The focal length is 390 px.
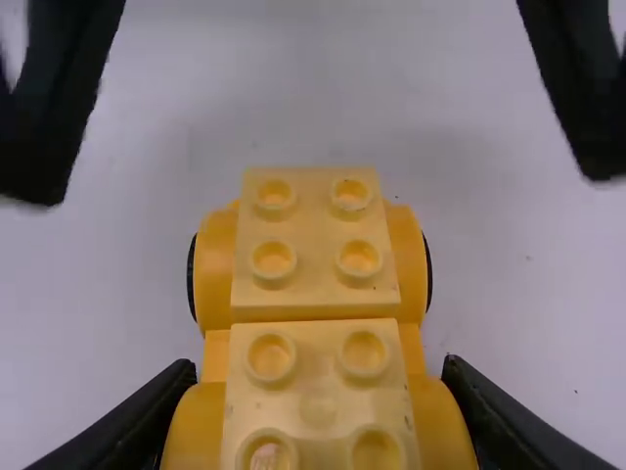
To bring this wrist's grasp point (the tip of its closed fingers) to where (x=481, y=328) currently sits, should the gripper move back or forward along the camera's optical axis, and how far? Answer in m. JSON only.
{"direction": "forward", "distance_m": 0.020}

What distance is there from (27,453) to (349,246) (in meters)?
0.097

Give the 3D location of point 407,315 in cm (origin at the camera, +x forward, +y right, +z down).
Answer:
(9.1, 2.2, 1.8)

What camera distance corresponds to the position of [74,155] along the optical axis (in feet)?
0.204

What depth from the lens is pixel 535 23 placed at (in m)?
0.076

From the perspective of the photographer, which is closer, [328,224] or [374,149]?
[328,224]

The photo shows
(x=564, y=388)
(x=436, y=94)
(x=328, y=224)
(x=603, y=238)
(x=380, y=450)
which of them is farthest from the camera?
(x=436, y=94)

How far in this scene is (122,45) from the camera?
0.205 meters

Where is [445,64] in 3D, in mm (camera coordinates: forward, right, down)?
(195, 67, -90)

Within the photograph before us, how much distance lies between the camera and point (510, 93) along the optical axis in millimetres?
181

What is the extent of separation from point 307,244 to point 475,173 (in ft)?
0.331

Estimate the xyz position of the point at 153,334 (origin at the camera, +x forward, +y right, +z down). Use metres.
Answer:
(0.114, -0.048, 0.028)

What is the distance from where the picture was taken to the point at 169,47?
204 mm

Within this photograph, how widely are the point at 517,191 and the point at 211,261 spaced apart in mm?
119

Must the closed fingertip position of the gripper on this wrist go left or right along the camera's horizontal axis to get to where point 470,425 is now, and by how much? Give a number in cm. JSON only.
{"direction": "right", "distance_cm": 3.0}

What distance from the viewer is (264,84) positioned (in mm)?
185

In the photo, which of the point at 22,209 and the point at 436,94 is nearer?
the point at 22,209

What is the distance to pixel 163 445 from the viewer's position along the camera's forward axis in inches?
2.95

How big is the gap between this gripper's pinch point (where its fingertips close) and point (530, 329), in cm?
6.8

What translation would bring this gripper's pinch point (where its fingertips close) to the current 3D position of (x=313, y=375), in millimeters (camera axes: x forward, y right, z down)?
(-28, -1, -11)

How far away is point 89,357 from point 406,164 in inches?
5.03

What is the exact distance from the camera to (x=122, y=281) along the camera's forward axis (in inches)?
4.86

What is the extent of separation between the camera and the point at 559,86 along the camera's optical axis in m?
0.069

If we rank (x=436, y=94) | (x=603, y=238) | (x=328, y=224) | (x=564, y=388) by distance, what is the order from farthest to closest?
(x=436, y=94)
(x=603, y=238)
(x=564, y=388)
(x=328, y=224)

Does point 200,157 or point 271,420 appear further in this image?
point 200,157
